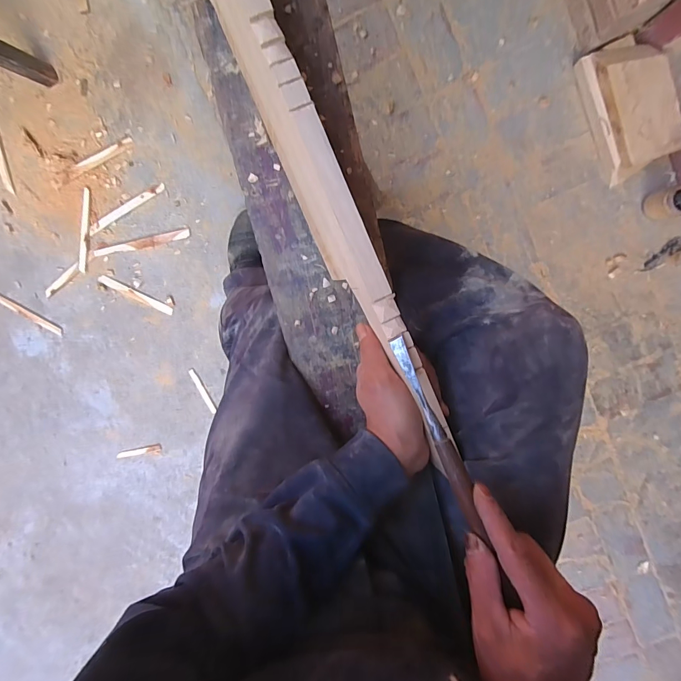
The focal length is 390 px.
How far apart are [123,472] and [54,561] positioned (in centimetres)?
42.6

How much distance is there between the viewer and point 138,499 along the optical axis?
1178 mm

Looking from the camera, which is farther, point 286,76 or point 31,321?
point 31,321

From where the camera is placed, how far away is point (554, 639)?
0.244 m

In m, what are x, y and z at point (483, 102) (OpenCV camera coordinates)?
(0.350, -0.581, 0.948)

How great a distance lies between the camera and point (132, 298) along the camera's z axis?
1.054 m

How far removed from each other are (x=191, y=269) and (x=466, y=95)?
2.695ft

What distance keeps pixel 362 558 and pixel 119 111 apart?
118.2cm

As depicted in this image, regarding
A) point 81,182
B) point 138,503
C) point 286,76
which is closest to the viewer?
point 286,76

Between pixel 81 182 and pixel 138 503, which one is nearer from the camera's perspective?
pixel 81 182

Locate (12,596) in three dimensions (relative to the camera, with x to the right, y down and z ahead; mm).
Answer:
(-1083, 847, 1283)

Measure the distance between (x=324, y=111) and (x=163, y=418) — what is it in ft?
3.142

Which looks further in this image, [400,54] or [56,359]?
[56,359]

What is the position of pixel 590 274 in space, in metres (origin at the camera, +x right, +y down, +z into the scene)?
(0.635, -0.167, 0.984)

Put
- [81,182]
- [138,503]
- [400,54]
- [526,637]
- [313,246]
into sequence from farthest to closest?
[138,503] > [81,182] > [400,54] > [313,246] > [526,637]

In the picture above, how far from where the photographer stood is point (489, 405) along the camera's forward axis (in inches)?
13.17

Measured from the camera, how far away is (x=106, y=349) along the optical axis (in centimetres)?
108.5

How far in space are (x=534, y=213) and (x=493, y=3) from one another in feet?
1.667

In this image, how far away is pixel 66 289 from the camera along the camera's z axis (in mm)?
1083

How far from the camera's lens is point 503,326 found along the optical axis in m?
0.339

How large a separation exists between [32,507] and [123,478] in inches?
12.69

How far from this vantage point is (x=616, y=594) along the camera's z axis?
1.166m

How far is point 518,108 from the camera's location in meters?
0.943
